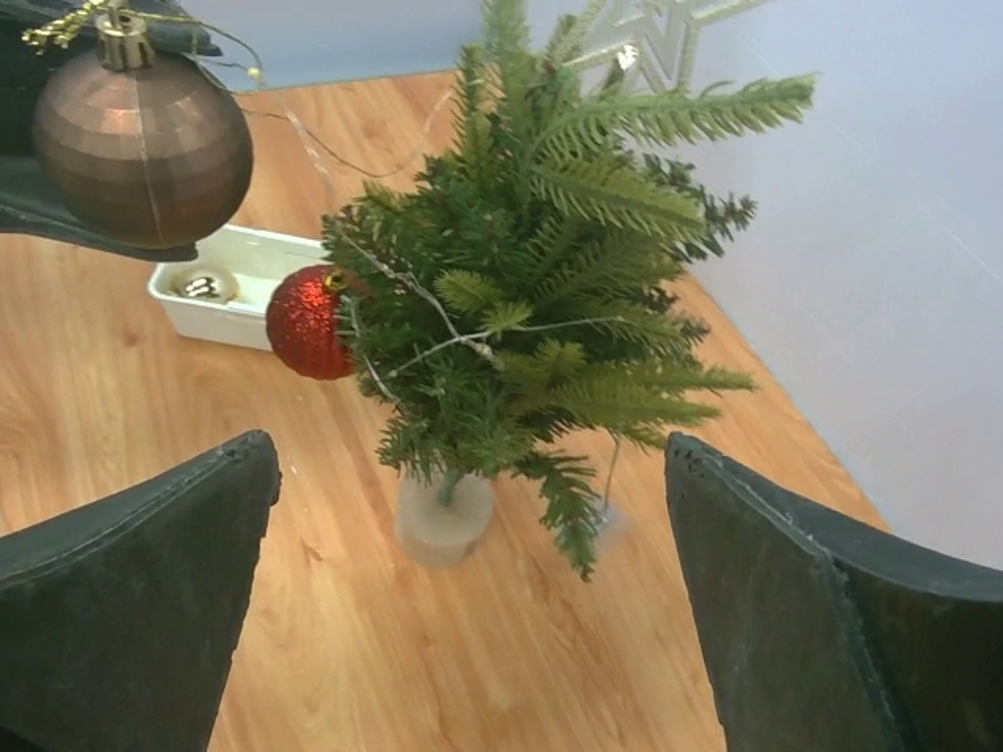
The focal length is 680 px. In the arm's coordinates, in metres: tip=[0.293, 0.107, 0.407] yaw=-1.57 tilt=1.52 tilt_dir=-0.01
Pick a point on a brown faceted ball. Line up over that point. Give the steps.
Brown faceted ball: pixel (141, 137)
Spot straight below the gripper: (361, 733)
Error right in the picture ≈ -0.079 m
Error up in the picture ≈ 0.051 m
Picture right, in the arm's axes = (cos(yaw), sin(yaw)) = (cos(-1.57), sin(-1.57)) = (0.001, -1.000)
Picture up, in the arm's axes = (-sin(yaw), cos(yaw)) = (1.000, 0.001)
Move = error right × picture right + error up × picture up = -0.079 × (0.001, -1.000) + 0.051 × (1.000, 0.001) = (0.051, 0.079) m
Target = tip + move = (0.293, 0.107) + (0.051, 0.079) = (0.344, 0.186) m
Length of the move = √(0.051² + 0.079²) = 0.094 m
Lined up before moving (within 0.02 m)? 0.094 ≥ 0.02, so no
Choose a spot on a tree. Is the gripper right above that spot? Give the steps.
Tree: pixel (557, 343)
Spot straight below the gripper: (361, 733)
Error right in the picture ≈ 0.048 m
Error up in the picture ≈ 0.099 m
Picture right, in the arm's axes = (cos(yaw), sin(yaw)) = (cos(-1.57), sin(-1.57)) = (0.001, -1.000)
Picture up, in the arm's axes = (-sin(yaw), cos(yaw)) = (1.000, 0.001)
Move = error right × picture right + error up × picture up = 0.048 × (0.001, -1.000) + 0.099 × (1.000, 0.001) = (0.099, -0.048) m
Target = tip + move = (0.293, 0.107) + (0.099, -0.048) = (0.392, 0.059) m
Length of the move = √(0.099² + (-0.048)²) = 0.110 m
Lined up (within 0.02 m)? 0.110 ≥ 0.02, so no
